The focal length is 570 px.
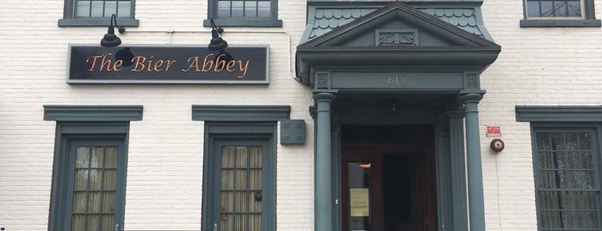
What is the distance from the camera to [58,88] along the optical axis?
8.77 metres

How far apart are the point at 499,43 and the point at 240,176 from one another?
455 centimetres

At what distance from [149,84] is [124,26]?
41.0 inches

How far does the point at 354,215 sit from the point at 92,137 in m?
4.31

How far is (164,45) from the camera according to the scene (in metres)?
8.89

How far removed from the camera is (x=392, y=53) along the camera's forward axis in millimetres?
7531

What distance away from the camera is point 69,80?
8.70 meters

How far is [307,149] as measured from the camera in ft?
28.4

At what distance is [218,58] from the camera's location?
347 inches

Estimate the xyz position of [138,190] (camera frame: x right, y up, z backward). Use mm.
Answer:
(-2439, -1116, -8523)

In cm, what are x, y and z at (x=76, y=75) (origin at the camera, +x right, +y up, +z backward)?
(-345, 61, -873)

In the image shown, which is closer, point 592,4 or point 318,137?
point 318,137

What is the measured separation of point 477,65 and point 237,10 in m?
3.94

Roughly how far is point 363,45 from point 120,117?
385cm

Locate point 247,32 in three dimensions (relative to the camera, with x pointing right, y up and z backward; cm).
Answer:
(-84, 131, -898)

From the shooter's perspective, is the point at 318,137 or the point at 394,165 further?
the point at 394,165

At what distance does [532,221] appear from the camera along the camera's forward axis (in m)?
8.52

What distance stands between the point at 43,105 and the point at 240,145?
121 inches

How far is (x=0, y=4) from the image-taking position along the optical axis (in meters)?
9.03

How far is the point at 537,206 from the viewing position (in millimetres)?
8617
